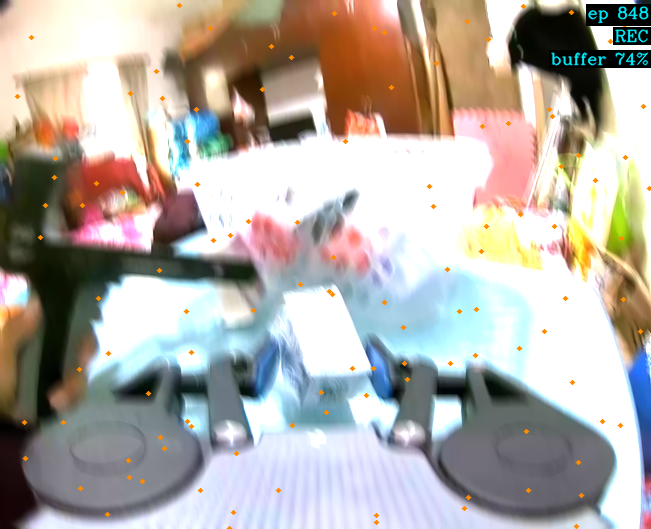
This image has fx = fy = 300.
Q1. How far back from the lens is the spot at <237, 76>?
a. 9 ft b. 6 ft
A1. a

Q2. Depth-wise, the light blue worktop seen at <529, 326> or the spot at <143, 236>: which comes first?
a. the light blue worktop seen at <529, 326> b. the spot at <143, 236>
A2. a

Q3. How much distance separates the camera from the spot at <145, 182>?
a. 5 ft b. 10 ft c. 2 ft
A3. b

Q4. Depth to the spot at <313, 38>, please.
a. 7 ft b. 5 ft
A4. a

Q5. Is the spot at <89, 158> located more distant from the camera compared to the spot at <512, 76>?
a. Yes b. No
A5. a

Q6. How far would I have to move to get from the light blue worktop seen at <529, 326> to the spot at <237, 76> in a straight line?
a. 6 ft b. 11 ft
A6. b

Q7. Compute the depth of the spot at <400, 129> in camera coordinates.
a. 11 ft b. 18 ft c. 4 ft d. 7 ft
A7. d

